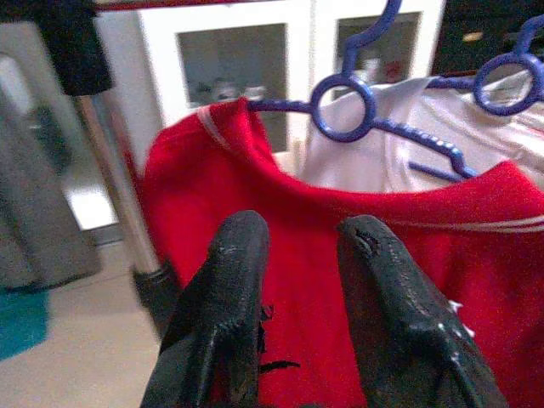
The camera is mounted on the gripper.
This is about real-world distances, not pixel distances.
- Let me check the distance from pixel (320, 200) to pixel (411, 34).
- 80.7 cm
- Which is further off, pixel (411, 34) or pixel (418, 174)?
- Pixel (411, 34)
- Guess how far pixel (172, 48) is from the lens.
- 68.3 cm
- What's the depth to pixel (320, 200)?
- 21.6 cm
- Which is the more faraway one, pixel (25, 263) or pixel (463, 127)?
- Pixel (25, 263)
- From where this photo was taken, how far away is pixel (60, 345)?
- 90.6 cm
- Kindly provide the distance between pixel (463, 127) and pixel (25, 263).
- 108.4 cm
